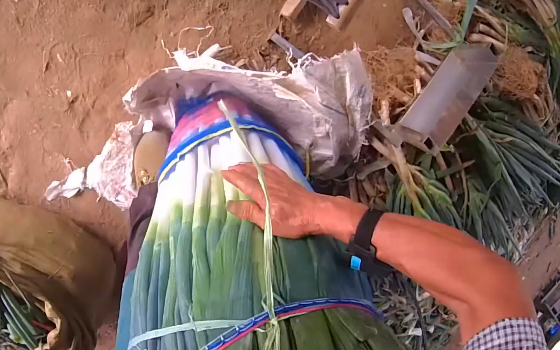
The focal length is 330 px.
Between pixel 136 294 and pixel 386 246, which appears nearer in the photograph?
pixel 386 246

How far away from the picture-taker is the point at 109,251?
91.2 cm

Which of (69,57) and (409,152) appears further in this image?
(409,152)

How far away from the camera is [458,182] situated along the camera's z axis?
40.28 inches

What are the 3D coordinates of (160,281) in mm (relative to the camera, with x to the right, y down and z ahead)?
(-164, 152, 429)

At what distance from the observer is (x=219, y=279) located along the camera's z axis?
1.210 ft

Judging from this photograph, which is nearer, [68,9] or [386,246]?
[386,246]

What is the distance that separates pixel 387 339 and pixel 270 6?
68.7 centimetres

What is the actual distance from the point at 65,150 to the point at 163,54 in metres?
0.362

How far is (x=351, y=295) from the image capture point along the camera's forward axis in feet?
1.330

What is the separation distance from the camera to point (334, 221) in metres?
0.394

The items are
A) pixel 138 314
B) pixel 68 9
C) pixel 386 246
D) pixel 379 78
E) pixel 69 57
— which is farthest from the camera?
pixel 379 78

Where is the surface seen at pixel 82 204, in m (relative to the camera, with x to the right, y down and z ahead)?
(-0.560, 0.085, 0.830)

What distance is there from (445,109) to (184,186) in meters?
0.690

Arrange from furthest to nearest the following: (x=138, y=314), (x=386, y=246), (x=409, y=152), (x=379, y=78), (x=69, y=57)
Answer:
(x=409, y=152) → (x=379, y=78) → (x=69, y=57) → (x=138, y=314) → (x=386, y=246)

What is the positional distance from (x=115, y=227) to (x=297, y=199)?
698 mm

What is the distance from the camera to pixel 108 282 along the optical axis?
36.17 inches

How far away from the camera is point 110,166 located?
782 mm

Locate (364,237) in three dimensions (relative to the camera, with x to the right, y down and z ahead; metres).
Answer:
(0.099, 0.070, 0.371)

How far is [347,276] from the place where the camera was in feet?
1.407

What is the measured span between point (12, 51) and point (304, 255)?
767 mm

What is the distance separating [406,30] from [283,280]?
78.3cm

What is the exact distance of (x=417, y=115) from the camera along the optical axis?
2.559ft
